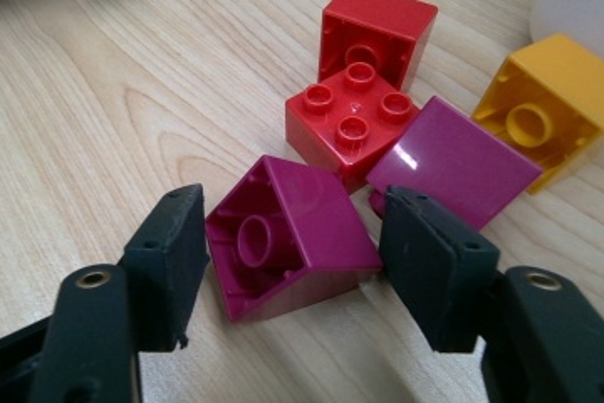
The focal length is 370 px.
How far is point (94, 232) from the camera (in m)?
0.119
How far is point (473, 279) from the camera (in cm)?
6.4
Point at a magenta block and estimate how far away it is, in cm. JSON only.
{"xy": [275, 247], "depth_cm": 8.9}
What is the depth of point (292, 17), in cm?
16.6
